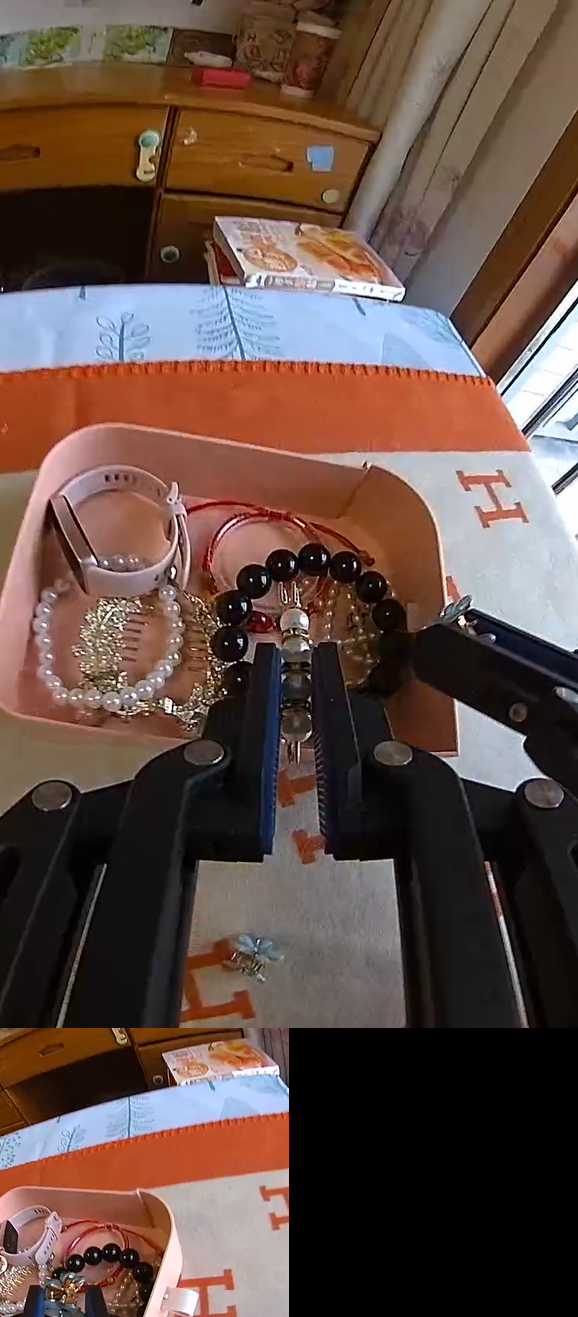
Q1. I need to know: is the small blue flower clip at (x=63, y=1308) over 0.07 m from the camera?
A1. Yes.

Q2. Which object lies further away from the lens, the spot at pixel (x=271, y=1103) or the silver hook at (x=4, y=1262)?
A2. The spot at pixel (x=271, y=1103).

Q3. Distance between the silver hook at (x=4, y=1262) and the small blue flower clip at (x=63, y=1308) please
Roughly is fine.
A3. ~0.16 m.

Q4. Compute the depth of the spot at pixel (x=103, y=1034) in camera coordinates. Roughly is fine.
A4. ~0.78 m.

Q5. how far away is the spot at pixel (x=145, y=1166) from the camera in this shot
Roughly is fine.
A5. ~0.29 m.

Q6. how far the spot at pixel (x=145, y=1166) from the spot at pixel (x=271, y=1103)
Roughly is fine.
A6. ~0.18 m.

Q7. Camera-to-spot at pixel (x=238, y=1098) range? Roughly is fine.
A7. ~0.33 m.

